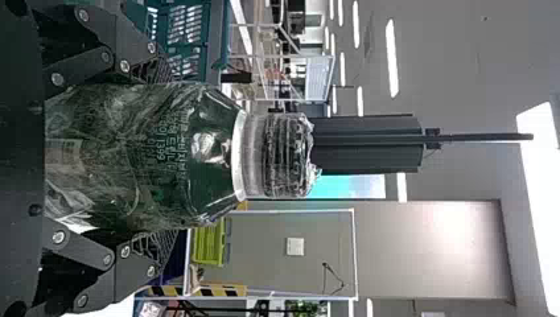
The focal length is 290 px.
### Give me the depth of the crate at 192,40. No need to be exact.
about 61 centimetres

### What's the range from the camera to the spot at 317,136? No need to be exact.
about 152 centimetres

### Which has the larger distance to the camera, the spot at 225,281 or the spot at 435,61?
the spot at 435,61

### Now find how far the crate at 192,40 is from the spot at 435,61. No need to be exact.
about 331 centimetres

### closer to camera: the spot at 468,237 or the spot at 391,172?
the spot at 391,172

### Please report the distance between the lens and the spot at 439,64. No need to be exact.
about 313 centimetres

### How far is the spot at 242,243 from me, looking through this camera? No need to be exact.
about 218 centimetres

